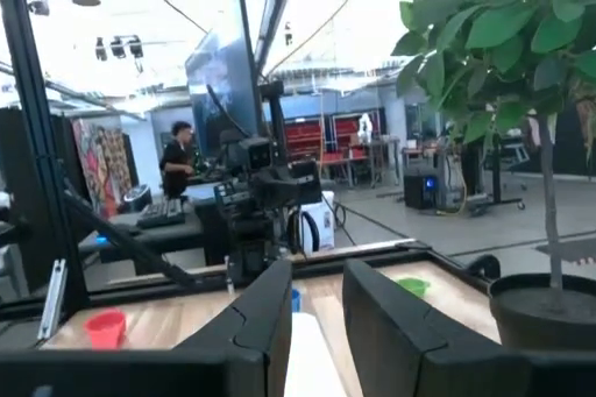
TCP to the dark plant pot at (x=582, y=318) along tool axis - 20.0 cm
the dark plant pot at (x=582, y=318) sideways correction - Right by 27.6 cm
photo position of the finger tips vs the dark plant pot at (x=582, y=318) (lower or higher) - Higher
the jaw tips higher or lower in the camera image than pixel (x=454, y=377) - Higher
